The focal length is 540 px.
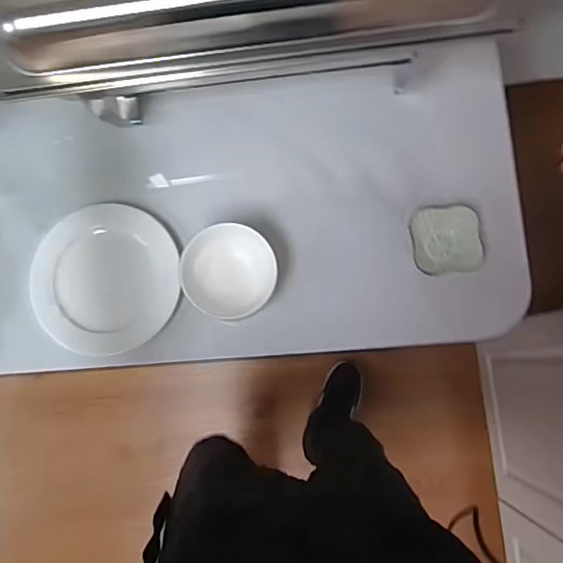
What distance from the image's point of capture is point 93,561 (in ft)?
5.324

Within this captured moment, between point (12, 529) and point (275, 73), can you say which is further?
point (12, 529)

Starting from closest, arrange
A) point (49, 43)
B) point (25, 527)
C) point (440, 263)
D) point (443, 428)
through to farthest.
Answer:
point (49, 43) → point (440, 263) → point (443, 428) → point (25, 527)

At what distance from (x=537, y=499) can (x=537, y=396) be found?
0.219 meters

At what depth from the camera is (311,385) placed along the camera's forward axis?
5.083ft

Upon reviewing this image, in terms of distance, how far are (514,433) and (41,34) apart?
46.57 inches

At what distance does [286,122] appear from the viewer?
79.8 centimetres

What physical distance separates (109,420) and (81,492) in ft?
0.766

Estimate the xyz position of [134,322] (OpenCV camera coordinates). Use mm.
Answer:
(-198, 55, 722)

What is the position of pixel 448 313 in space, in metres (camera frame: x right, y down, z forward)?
(0.221, 0.043, 0.717)

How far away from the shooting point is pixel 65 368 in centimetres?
72.0

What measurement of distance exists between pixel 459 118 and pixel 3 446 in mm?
1536

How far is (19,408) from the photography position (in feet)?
5.252

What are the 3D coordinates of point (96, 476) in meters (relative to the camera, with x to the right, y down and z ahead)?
(-0.580, 0.610, 1.679)

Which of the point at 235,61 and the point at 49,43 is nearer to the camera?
the point at 49,43

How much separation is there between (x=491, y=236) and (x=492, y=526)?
3.064ft

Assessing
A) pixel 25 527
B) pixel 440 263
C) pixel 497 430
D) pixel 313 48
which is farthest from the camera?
pixel 25 527

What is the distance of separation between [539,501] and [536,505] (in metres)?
0.013

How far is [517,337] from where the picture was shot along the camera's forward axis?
120.9cm

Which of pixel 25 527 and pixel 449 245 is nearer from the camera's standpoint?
pixel 449 245

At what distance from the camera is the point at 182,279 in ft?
2.192

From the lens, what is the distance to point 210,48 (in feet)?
2.015

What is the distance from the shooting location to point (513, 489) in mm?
1227
